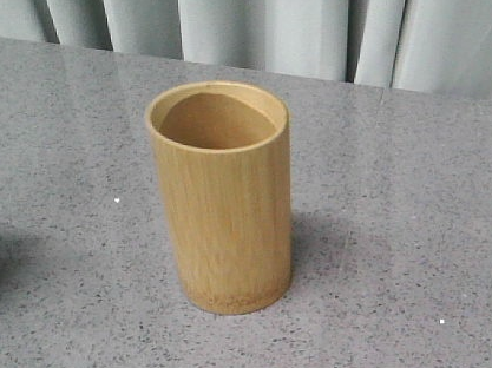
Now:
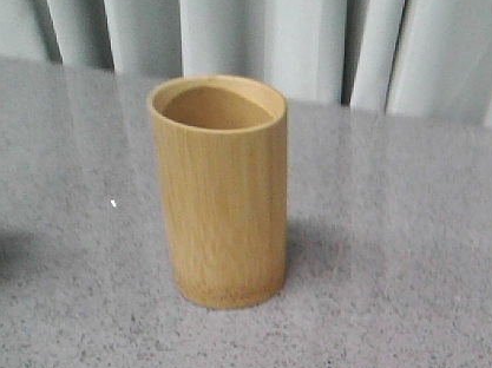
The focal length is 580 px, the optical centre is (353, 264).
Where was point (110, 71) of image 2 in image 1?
[109, 52]
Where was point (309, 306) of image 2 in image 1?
[315, 308]
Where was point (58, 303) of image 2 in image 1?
[68, 312]
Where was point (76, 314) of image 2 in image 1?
[85, 323]
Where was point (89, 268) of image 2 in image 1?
[96, 273]
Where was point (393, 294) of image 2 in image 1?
[399, 293]
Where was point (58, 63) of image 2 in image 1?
[55, 44]
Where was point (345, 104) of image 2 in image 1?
[349, 80]
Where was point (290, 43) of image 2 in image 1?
[292, 17]
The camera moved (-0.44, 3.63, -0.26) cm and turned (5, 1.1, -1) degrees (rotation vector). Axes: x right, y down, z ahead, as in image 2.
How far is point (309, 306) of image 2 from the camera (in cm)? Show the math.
Match in image 1: (315, 308)
Lens distortion: small
With the camera's turn undone = (315, 308) rotated by (-5, -1.1, 1) degrees = (302, 359)
Disparity in y = 359 - 306 = 53 px
Pixels from centre = 359 - 264 = 95 px
Depth = (focal length · move down - pixels from centre · move ahead) / disparity = (580 · 3.63 - 95 · (-0.26)) / 53 = (2105.4 - (-24.7)) / 53 = 2130.1 / 53 = 40.2 cm
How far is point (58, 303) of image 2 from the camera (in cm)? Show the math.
Match in image 1: (68, 312)
Lens distortion: small
With the camera's turn undone = (68, 312) rotated by (-5, -1.1, 1) degrees = (50, 359)
Disparity in y = 359 - 303 = 56 px
Pixels from centre = 359 - 264 = 95 px
Depth = (focal length · move down - pixels from centre · move ahead) / disparity = (580 · 3.63 - 95 · (-0.26)) / 56 = (2105.4 - (-24.7)) / 56 = 2130.1 / 56 = 38.0 cm
